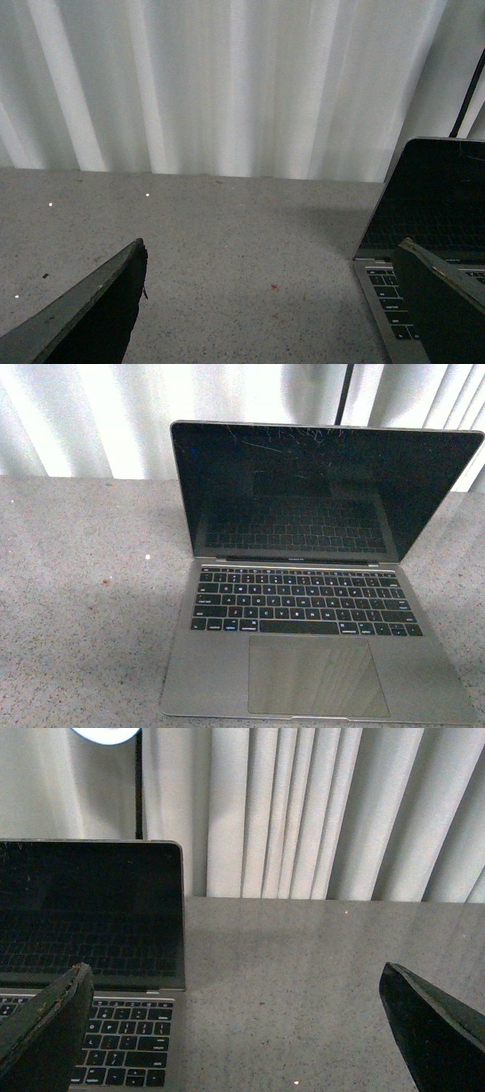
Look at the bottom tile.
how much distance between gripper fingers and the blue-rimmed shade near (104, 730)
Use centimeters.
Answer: 38 centimeters
